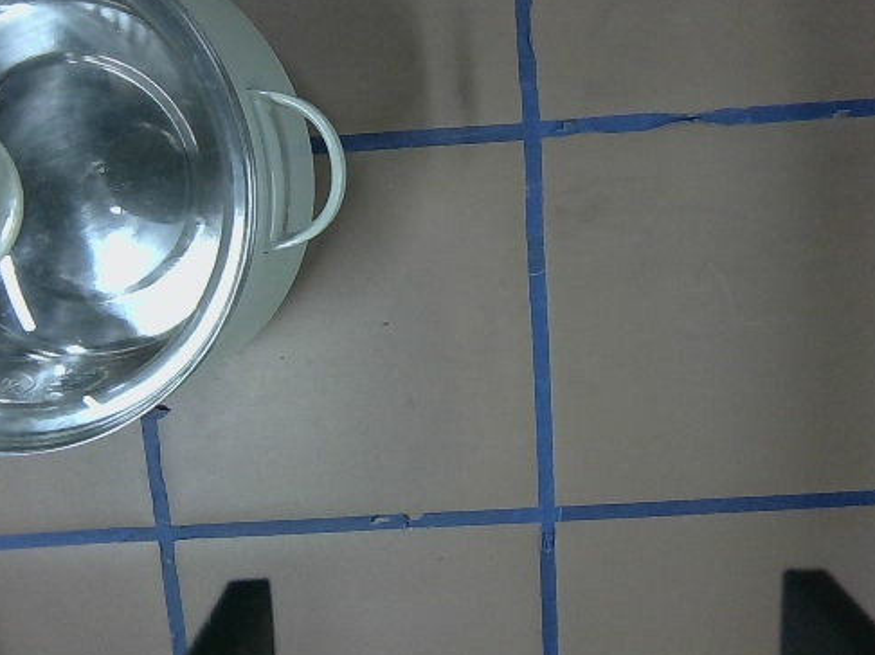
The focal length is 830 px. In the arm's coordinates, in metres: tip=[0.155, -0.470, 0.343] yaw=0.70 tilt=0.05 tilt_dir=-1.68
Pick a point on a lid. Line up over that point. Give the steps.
Lid: at (49, 67)
Where the gripper would land: (500, 315)
Gap right in the image: about -0.226 m
Gap up in the image: about 0.142 m
Image right, in the arm's axes = (cos(yaw), sin(yaw)) = (cos(0.70), sin(0.70)) = (0.765, 0.644)
Image up, in the arm's axes = (-sin(yaw), cos(yaw)) = (-0.644, 0.765)
Move = gap right * image right + gap up * image up = -0.226 * (0.765, 0.644) + 0.142 * (-0.644, 0.765) = (-0.264, -0.037) m
Goal = tip + move = (0.155, -0.470) + (-0.264, -0.037) = (-0.109, -0.507) m
Length of the move = sqrt((-0.264)^2 + (-0.037)^2) = 0.267 m
Lined up already (within 0.02 m)? 0.267 >= 0.02, so no
